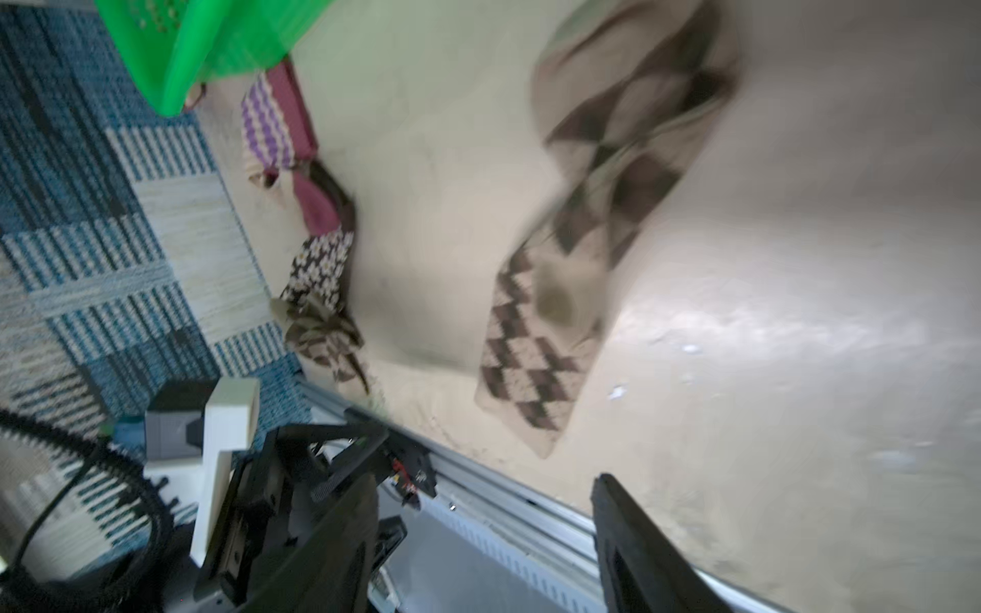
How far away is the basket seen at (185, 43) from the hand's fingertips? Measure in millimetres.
256 millimetres
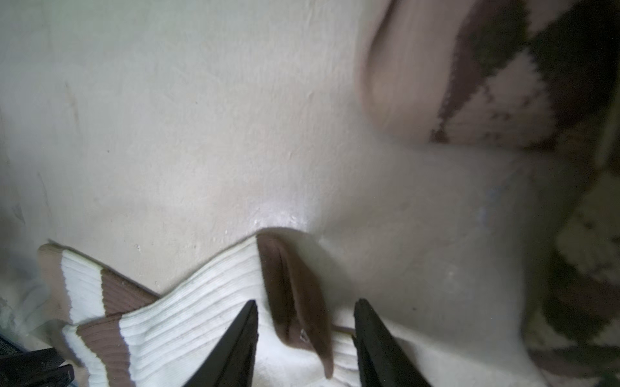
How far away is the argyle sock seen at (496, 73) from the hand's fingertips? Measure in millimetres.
102 millimetres
